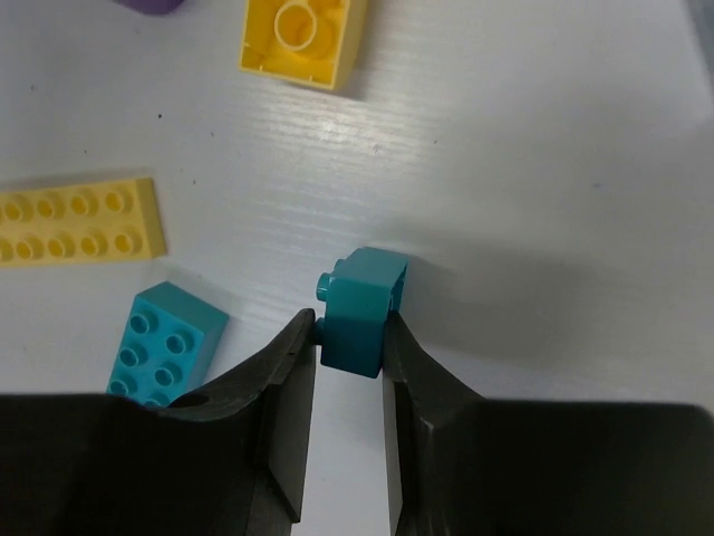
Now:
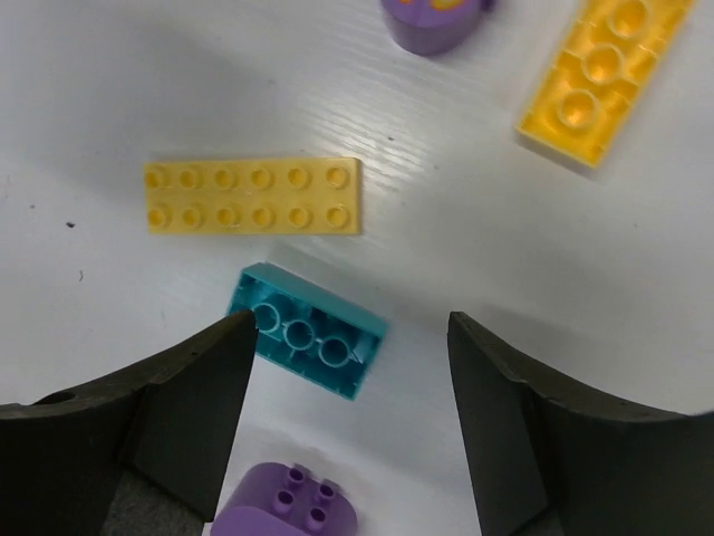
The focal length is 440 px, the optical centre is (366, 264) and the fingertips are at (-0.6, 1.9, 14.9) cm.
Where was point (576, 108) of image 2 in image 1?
[297, 25]
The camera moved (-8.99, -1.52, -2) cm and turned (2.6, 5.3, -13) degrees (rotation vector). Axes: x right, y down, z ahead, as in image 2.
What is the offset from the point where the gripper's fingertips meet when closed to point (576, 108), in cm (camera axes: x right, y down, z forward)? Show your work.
In image 1: (297, 25)
Lens distortion: small
Without the rotation = (297, 25) rotated by (-2.6, -5.3, 13) degrees = (310, 33)
Parallax in x = 310 − 576 = -266 px
Pixels from centre = 310 − 366 = -56 px
Depth = (focal length × move right − pixels from centre × move ahead) / parallax = (440 × (-8.99) − (-56) × (-2)) / (-266) = (-3955.6 − 112) / (-266) = -4067.6 / (-266) = 15.3 cm
Right of the camera = (x − centre x) × depth / focal length = (576 − 366) × 15.3 / 440 = 7.3 cm
Down from the camera = (y − centre y) × depth / focal length = (108 − 264) × 15.3 / 440 = -5.4 cm
Offset = (right, down, depth) − fingertips = (7.3, -5.4, 15.3) − (-0.6, 1.9, 14.9) = (7.9, -7.3, 0.4) cm
Between the fingers? no
